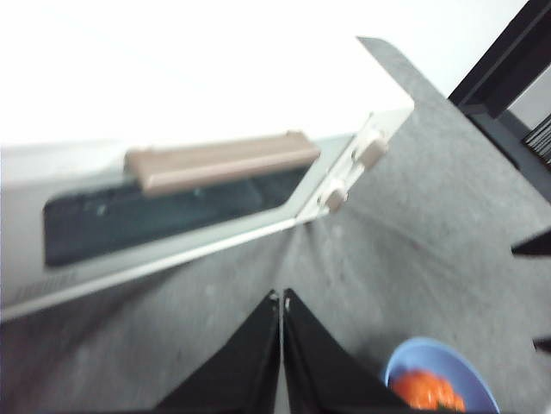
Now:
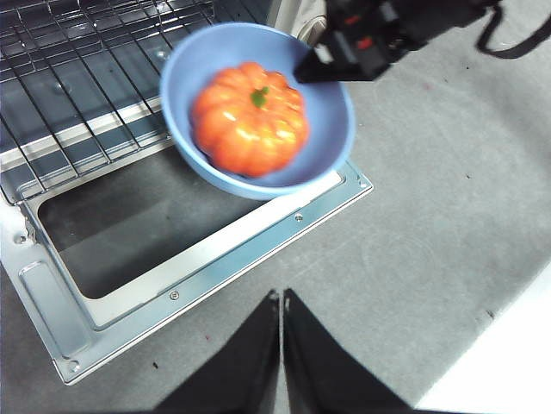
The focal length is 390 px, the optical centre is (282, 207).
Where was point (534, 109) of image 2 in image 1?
[505, 277]
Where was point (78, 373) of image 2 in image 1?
out of view
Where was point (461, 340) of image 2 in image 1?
out of view
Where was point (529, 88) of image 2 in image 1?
[500, 257]
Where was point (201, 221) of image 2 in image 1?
hidden
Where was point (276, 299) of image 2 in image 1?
on the gripper
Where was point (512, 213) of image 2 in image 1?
[495, 377]
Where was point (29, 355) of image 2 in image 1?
out of view
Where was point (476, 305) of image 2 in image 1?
out of view
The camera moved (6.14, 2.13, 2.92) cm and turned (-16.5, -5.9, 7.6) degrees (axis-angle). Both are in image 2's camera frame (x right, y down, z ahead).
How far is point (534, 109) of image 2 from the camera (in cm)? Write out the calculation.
In image 1: (505, 277)
Lens distortion: small
Without the rotation = (505, 277) rotated by (16.5, 5.9, -7.6) degrees = (562, 130)
Parallax in x = 562 - 534 = 28 px
Pixels from centre = 562 - 282 = 280 px
Depth = (focal length × move right - pixels from centre × move ahead) / parallax = (390 × 6.14 - 280 × 2.92) / 28 = (2394.6 - 817.6) / 28 = 1577 / 28 = 56.3 cm
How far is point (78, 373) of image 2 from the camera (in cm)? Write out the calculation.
In image 1: out of view, so can't triangulate
Depth by eye ≈ 25.1 cm
